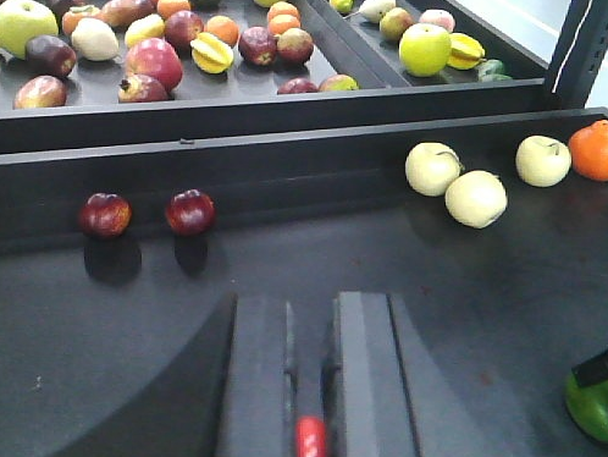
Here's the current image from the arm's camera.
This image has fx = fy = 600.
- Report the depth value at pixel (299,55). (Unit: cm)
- Maybe 119.9 cm.
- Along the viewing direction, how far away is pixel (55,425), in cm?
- The camera is 57.4 cm from pixel (55,425).
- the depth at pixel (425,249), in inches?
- 32.1 in or so.
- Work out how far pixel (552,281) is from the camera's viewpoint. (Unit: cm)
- 78.6 cm.
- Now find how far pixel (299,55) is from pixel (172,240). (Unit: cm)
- It comes to 57.5 cm.
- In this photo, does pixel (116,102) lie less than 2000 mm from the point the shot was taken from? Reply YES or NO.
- YES
